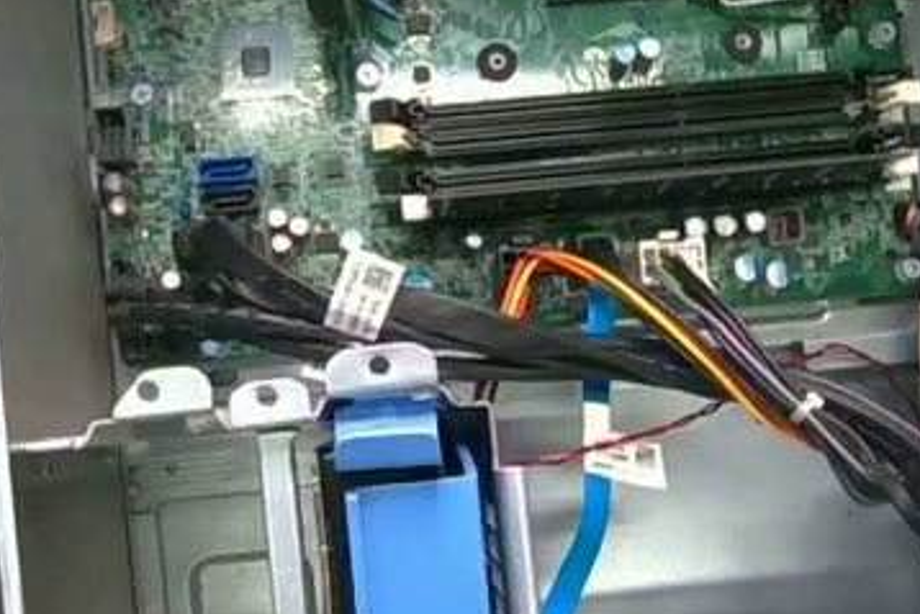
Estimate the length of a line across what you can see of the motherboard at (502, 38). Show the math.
Physical size ≈ 24.2 cm
Endpoints: (88, 38), (900, 38)
Apparent size = 900 - 88 = 812 px
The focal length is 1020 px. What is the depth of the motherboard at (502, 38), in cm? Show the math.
Depth = focal length · physical size / apparent size = 1020 · 24.2 / 812 = 30.4 cm
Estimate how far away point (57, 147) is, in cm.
25.1
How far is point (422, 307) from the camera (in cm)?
23.5
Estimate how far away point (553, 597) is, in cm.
25.1
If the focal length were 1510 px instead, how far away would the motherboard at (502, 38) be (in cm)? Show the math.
Depth = focal length · physical size / apparent size = 1510 · 24.2 / 812 = 45.0 cm
